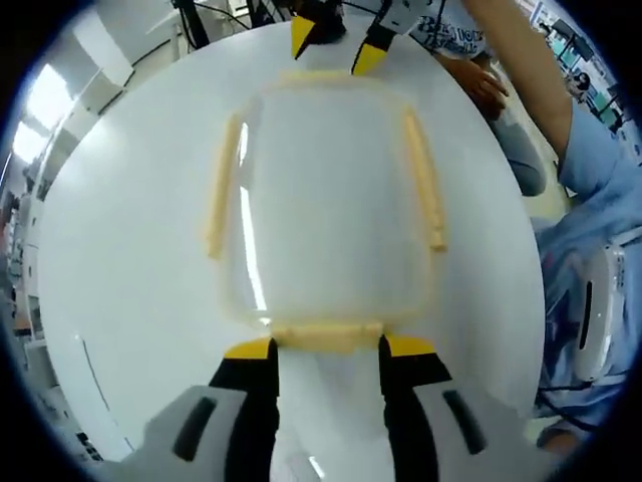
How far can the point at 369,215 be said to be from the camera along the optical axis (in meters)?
0.133

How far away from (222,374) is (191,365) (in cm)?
8.6

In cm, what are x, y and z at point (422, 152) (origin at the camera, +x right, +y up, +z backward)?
(7.5, 6.8, -14.3)

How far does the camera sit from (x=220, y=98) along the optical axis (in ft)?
0.530

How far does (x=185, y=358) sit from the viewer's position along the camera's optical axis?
115 mm

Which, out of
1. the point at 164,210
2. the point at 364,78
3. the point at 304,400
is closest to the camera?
the point at 304,400

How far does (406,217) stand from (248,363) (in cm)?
12.4

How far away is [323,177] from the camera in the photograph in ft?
0.457

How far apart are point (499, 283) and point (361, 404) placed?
136 millimetres

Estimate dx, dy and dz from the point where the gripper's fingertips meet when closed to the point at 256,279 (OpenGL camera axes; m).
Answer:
(-0.042, 0.025, -0.002)

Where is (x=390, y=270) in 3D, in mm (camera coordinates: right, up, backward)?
(40, -19, -126)

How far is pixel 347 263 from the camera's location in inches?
5.03

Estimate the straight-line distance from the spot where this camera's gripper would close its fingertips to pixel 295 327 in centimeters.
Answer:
1.7

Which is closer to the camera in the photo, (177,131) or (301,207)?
(301,207)

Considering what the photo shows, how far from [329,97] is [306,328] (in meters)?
0.181

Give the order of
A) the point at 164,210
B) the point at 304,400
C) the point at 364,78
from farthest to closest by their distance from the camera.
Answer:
the point at 364,78 → the point at 164,210 → the point at 304,400

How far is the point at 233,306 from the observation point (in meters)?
0.124

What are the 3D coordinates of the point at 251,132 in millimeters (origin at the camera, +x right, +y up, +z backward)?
(-62, 88, -149)

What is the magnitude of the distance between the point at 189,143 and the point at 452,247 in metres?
0.237

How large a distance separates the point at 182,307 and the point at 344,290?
0.119 meters

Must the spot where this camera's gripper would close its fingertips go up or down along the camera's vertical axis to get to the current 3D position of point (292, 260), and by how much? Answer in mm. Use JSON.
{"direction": "up", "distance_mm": 38}

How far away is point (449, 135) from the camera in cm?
14.8

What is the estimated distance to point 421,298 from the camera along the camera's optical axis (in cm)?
12.3

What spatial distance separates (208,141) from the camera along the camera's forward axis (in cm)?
15.0

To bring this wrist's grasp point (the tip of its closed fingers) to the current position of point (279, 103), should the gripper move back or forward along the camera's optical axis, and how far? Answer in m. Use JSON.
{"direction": "forward", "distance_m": 0.031}

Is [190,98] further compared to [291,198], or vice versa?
[190,98]
